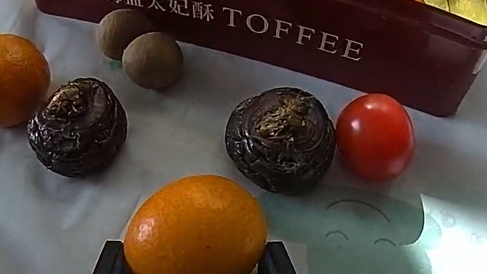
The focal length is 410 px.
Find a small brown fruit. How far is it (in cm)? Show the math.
Pixel: (152, 61)
Opposite edges: (129, 77), (178, 46)
Size in pixels = √((178 - 129)² + (77 - 46)²) = 58 px
Actual size ≈ 2.4 cm
Distance = focal length × actual size / size in pixels = 410 × 2.4 / 58 = 17.0 cm
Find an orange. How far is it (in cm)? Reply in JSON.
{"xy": [196, 238], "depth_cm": 10.2}
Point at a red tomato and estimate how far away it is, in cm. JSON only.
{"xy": [374, 127], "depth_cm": 12.8}
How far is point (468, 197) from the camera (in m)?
0.136
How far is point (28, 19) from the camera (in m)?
0.209
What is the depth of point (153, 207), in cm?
11.0
